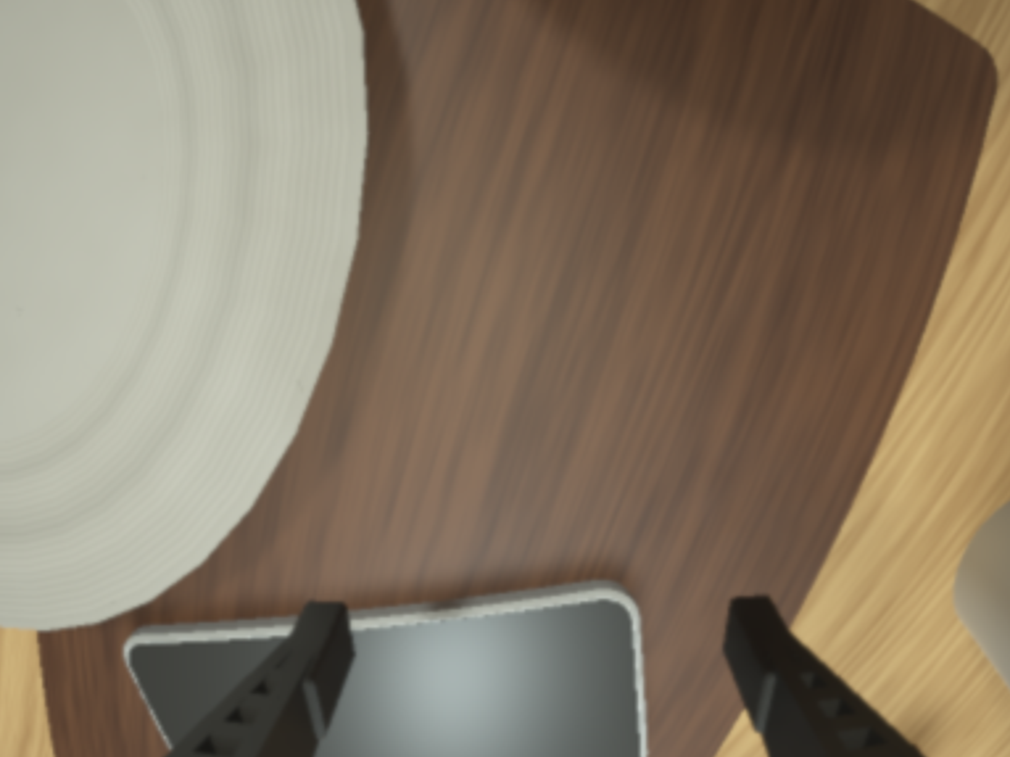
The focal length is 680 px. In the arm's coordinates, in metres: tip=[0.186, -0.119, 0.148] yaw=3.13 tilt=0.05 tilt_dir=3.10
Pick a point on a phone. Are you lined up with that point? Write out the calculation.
Phone: pixel (439, 695)
Going straight down, the gripper lands at: (526, 513)
Offset right in the image ≈ -0.026 m
Offset up in the image ≈ -0.052 m
Image right, in the arm's axes = (cos(yaw), sin(yaw)) = (cos(3.13), sin(3.13)) = (-1.000, 0.012)
Image up, in the arm's axes = (-sin(yaw), cos(yaw)) = (-0.012, -1.000)
Move = offset right × image right + offset up × image up = -0.026 × (-1.000, 0.012) + (-0.052) × (-0.012, -1.000) = (0.027, 0.052) m
New position = tip + move = (0.186, -0.119) + (0.027, 0.052) = (0.213, -0.067) m
Length of the move = √(0.027² + 0.052²) = 0.059 m
Lined up (within 0.02 m)? 0.059 ≥ 0.02, so no
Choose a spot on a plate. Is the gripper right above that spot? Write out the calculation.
Plate: pixel (51, 196)
Going straight down, the gripper lands at: (526, 513)
Offset right in the image ≈ -0.120 m
Offset up in the image ≈ 0.091 m
Image right, in the arm's axes = (cos(yaw), sin(yaw)) = (cos(3.13), sin(3.13)) = (-1.000, 0.012)
Image up, in the arm's axes = (-sin(yaw), cos(yaw)) = (-0.012, -1.000)
Move = offset right × image right + offset up × image up = -0.120 × (-1.000, 0.012) + 0.091 × (-0.012, -1.000) = (0.119, -0.092) m
New position = tip + move = (0.186, -0.119) + (0.119, -0.092) = (0.305, -0.211) m
Length of the move = √(0.119² + (-0.092)²) = 0.150 m
Lined up (within 0.02 m)? 0.150 ≥ 0.02, so no
